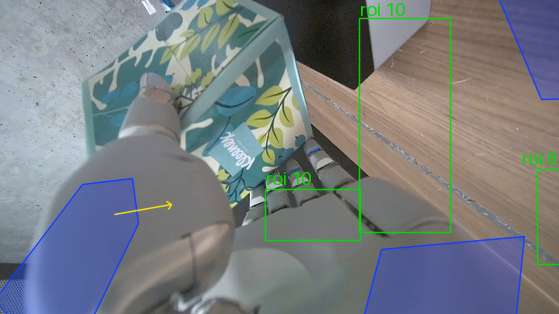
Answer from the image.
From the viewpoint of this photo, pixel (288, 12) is one hundred sixty-eight millimetres away.
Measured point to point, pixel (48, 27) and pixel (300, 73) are eight hundred seventy-five millimetres apart.
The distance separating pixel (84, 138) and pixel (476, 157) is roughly one thousand three hundred twelve millimetres.
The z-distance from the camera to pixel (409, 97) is two hundred forty-one millimetres.
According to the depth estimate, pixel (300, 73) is five hundred fourteen millimetres from the camera.
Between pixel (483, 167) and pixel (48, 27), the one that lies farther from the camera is pixel (48, 27).
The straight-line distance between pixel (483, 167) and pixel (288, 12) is two hundred fifty-eight millimetres.
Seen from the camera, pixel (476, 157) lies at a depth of two hundred seventeen millimetres.
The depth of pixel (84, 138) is nine hundred ten millimetres.
